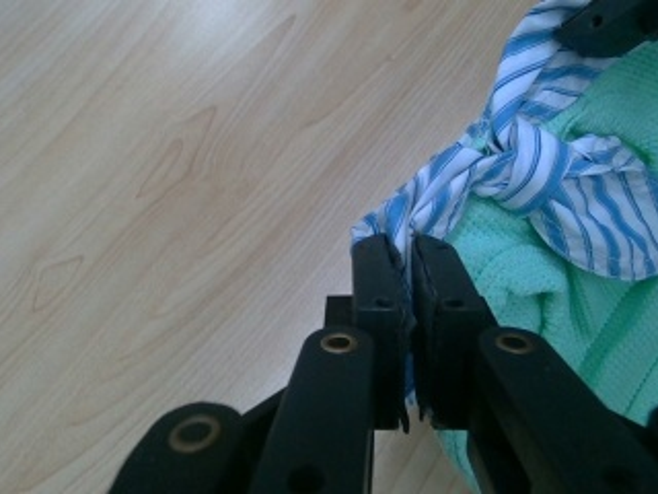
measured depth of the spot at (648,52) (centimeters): 11
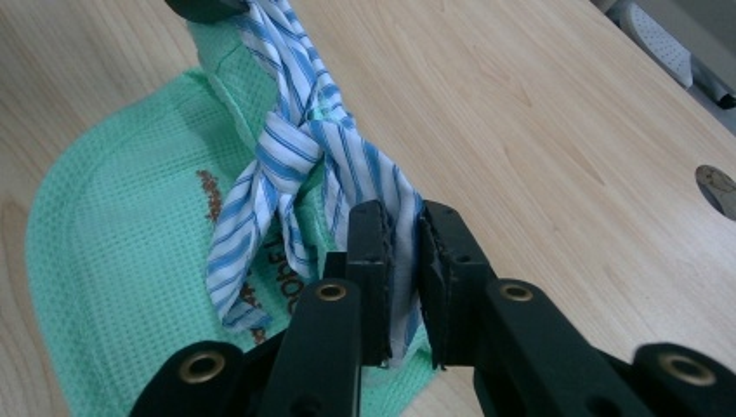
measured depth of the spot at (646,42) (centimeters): 136
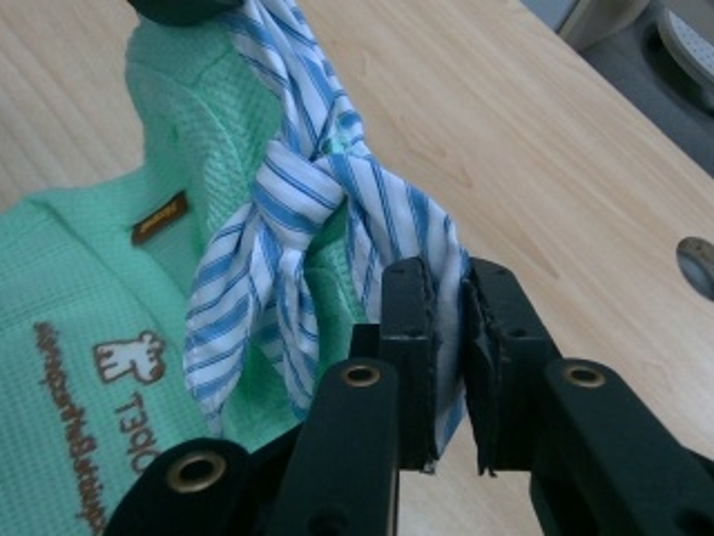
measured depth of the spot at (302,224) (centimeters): 10
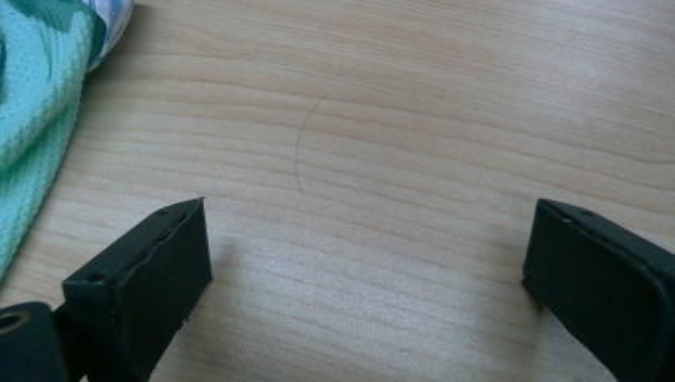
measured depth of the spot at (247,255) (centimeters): 10
